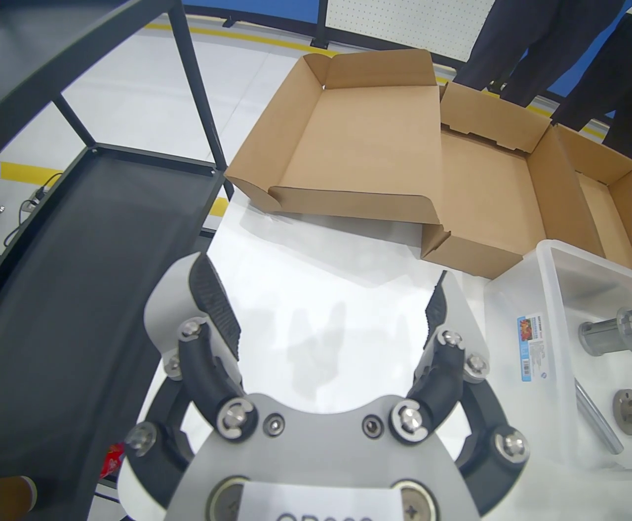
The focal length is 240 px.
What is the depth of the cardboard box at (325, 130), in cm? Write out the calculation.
Actual size: about 24.7 cm
Opposite edges: (254, 126), (440, 137)
Size in the image = sqrt((440 - 254)^2 + (137 - 126)^2) = 186 px
Depth = focal length * actual size / size in the image = 240 * 24.7 / 186 = 31.9 cm
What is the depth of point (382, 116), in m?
0.352
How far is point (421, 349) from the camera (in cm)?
25.7
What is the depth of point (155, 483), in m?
0.060
